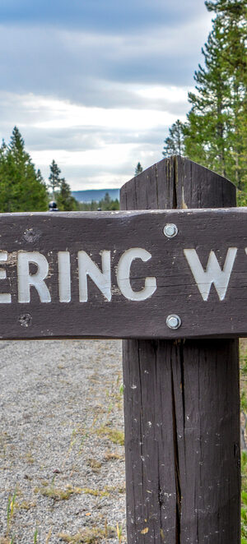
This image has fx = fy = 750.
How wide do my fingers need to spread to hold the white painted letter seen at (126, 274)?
6.0 centimetres
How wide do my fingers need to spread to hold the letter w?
8.6 centimetres
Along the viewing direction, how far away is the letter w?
117.1 centimetres
